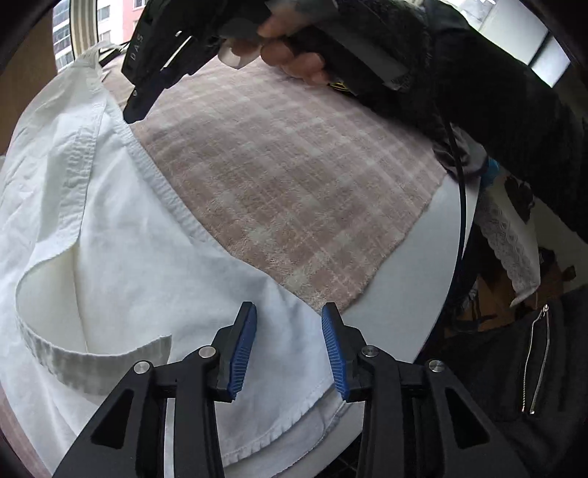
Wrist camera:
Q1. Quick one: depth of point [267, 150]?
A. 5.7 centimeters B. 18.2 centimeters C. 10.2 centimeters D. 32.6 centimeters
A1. B

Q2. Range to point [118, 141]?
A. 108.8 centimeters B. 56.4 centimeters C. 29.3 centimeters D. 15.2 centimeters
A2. D

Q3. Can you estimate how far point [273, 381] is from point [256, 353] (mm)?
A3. 20 millimeters

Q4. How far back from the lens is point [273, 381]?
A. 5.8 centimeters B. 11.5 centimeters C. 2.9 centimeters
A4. B

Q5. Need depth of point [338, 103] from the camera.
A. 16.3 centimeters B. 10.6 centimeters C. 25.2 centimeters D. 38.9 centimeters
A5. C

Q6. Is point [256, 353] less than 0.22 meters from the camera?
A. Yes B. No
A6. A

